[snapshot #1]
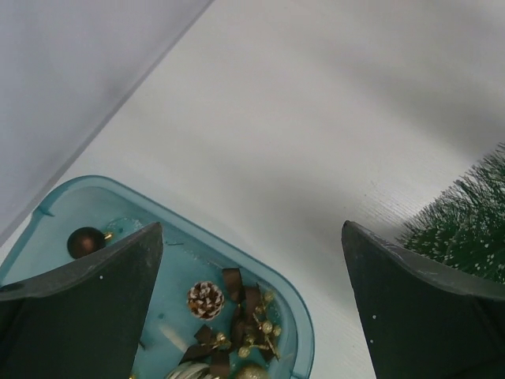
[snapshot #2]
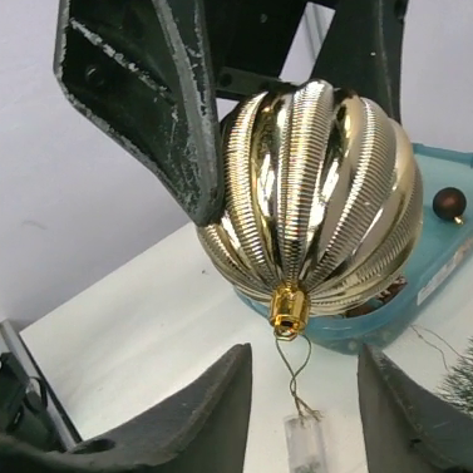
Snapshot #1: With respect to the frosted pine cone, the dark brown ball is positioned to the left in the frame.
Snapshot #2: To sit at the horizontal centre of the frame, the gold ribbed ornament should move left.
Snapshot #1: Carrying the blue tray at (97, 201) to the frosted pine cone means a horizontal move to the right in the frame.
